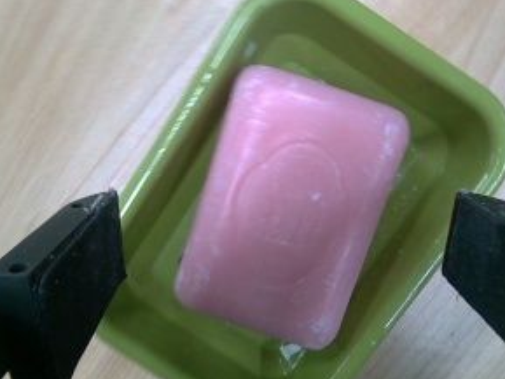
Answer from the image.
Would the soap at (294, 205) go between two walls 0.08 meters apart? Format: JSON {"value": true}
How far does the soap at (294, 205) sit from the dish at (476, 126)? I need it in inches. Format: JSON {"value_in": 2}
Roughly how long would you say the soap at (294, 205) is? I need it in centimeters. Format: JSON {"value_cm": 7}
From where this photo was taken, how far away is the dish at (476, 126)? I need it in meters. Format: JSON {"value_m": 0.11}
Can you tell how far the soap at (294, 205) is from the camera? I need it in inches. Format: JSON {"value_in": 4}
